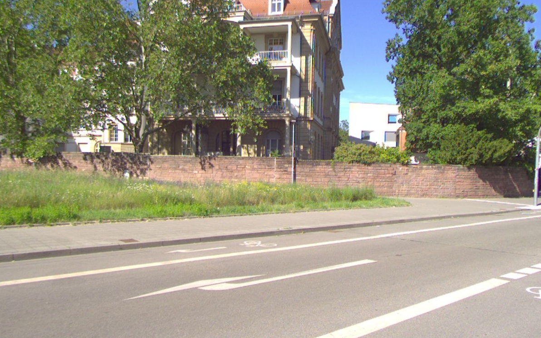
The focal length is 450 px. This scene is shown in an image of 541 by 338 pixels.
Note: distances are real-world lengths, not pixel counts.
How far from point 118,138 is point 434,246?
6345 cm

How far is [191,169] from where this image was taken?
31.1 metres

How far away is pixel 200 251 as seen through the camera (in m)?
9.01

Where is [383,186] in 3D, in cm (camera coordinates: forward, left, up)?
(3071, -757, -117)

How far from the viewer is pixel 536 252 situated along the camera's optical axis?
9.83 m

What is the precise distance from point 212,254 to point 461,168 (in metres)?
27.9

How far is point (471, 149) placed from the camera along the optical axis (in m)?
32.4

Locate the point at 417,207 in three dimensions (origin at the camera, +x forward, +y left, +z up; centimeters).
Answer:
(2079, -665, -169)

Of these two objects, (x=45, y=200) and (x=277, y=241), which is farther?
(x=45, y=200)

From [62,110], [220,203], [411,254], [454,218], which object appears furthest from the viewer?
[62,110]

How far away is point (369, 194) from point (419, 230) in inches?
365

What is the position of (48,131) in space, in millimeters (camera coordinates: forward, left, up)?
(34029, 17099, 2762)

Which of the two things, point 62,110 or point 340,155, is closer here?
point 340,155

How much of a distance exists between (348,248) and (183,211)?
5881 millimetres

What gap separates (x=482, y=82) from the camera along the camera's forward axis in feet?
128

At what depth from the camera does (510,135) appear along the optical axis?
108 feet

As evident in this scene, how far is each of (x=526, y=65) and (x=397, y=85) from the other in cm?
969

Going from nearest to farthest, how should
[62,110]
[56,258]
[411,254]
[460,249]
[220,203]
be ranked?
1. [56,258]
2. [411,254]
3. [460,249]
4. [220,203]
5. [62,110]

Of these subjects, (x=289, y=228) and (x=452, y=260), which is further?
(x=289, y=228)

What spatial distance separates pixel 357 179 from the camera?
30.4 m

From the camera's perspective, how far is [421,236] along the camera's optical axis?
1215 centimetres

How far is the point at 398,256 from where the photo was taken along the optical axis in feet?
29.0

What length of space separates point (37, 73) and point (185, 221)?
21.7 metres
